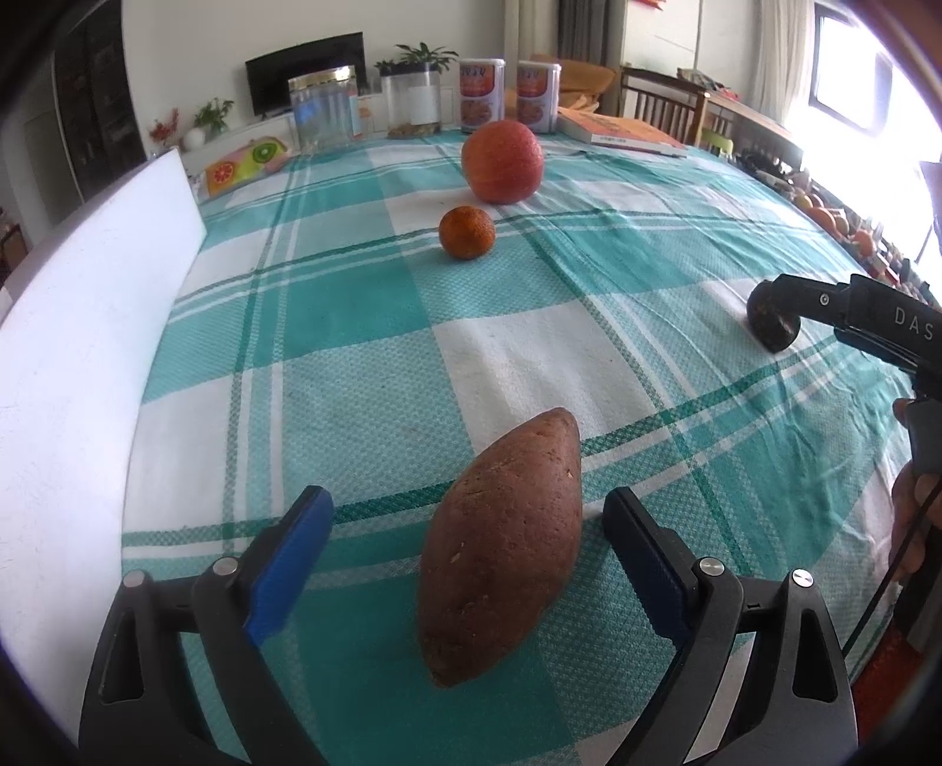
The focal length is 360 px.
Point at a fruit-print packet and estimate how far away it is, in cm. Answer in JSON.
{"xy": [247, 165], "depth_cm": 33.7}
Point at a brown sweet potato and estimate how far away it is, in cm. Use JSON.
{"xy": [500, 548], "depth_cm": 7.7}
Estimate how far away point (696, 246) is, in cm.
23.5
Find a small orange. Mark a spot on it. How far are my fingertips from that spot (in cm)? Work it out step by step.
Where the fingertips would meet: pixel (465, 485), depth ≈ 13.1 cm
Small orange: pixel (466, 231), depth ≈ 18.5 cm
Ahead = object depth - fingertip depth = 18.5 - 13.1 = 5.4 cm
Right of the fingertips ≈ 0.0 cm
Down from the fingertips ≈ -12.0 cm
Distance = sqrt(ahead^2 + right^2 + down^2) = sqrt(5.4^2 + 0.0^2 + (-12.0)^2) = 13.2 cm
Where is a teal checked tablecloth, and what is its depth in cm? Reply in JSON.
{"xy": [353, 307], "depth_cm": 18.0}
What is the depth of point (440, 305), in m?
0.178
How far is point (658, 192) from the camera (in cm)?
30.3
